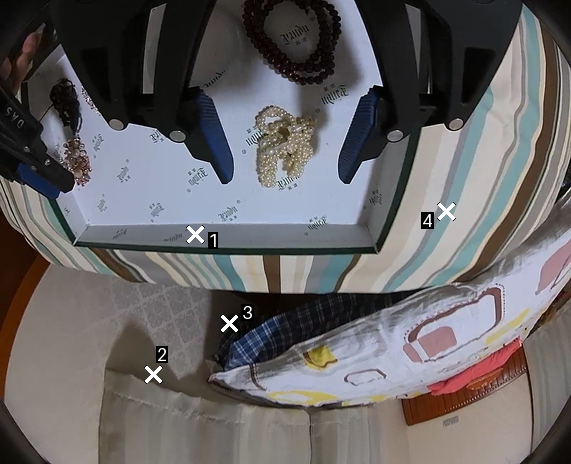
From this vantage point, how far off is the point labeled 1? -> Around 7.2 in
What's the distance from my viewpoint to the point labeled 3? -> Around 32.5 in
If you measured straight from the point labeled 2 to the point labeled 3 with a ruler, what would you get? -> Around 15.2 in
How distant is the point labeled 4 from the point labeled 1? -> Around 9.5 in
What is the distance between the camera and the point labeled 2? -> Around 20.2 in
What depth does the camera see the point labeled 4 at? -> Around 7.0 in
